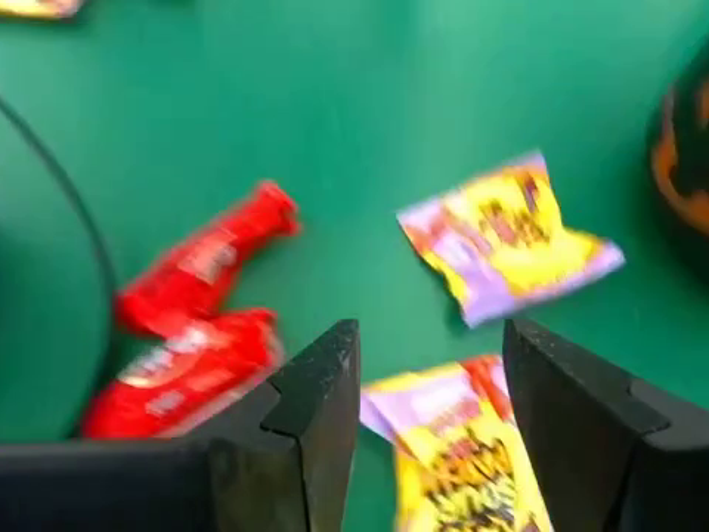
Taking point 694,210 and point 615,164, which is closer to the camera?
point 694,210

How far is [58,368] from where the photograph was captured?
0.20m

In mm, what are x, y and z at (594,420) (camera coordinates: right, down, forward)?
(35, 22, 68)

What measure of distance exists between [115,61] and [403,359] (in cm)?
22.0

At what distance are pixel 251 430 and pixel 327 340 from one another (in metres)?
0.03

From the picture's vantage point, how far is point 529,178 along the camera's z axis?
0.23 m

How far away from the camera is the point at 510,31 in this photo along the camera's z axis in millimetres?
290

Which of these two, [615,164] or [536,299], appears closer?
[536,299]

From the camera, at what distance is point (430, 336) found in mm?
215

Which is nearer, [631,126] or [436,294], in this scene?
[436,294]

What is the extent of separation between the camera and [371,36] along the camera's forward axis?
282 millimetres

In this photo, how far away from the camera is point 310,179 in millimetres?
243

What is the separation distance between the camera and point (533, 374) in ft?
0.29

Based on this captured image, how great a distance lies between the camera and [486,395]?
19.4cm

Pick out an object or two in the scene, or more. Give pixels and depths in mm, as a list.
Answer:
- yellow packet [466, 452]: 178 mm

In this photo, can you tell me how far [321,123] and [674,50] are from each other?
23.2 cm

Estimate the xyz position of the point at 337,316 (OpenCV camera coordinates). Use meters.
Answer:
(-0.007, 0.023, 0.217)

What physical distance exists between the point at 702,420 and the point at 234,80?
261 millimetres
